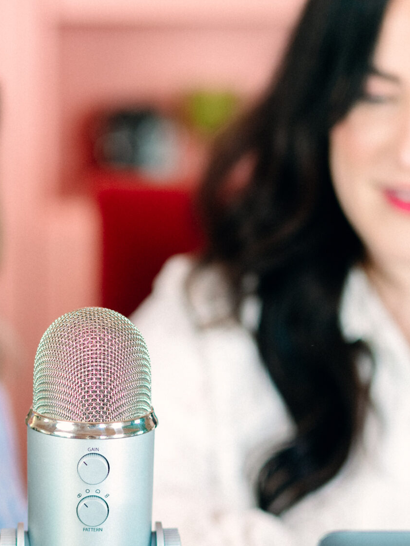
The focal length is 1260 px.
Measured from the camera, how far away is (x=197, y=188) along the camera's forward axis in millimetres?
1639

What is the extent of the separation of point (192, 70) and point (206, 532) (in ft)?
6.00

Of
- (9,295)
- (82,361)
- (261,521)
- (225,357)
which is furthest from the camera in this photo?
(9,295)

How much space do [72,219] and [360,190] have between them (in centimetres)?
125

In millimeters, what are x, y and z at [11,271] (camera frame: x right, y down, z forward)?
(-387, -3, 2505)

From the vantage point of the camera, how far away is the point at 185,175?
9.29 feet

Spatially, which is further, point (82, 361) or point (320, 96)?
point (320, 96)

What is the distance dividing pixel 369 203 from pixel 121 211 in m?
0.43

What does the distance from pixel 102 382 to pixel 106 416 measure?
2 cm

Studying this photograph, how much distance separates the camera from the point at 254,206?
1.54 metres

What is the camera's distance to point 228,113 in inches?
109

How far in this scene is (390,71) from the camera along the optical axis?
4.48ft

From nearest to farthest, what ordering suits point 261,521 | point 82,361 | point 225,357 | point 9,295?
1. point 82,361
2. point 261,521
3. point 225,357
4. point 9,295

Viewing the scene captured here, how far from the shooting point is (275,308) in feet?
4.87

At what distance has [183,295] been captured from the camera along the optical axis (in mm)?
1514

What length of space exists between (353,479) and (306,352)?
0.16 metres

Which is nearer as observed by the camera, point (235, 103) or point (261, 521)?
point (261, 521)

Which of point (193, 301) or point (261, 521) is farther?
point (193, 301)

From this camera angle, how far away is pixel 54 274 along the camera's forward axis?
8.45ft

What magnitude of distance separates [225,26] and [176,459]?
1671 mm

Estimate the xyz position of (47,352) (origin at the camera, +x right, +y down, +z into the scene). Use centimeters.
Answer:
(-10, 5, 77)

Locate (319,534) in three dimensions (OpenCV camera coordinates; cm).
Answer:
(13, 29, 140)

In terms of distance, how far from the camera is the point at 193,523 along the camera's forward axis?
1217mm
